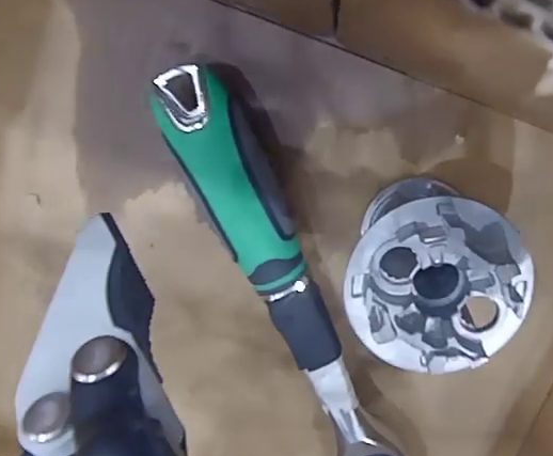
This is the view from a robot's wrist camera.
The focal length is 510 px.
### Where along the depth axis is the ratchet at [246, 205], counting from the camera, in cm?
about 18.4 centimeters

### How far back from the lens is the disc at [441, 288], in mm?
about 162 millimeters

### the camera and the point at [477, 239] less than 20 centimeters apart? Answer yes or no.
yes

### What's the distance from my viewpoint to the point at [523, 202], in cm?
about 19.5 centimeters

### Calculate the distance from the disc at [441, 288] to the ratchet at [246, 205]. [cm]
about 7.1 centimeters

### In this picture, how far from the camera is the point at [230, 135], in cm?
about 17.6 centimeters

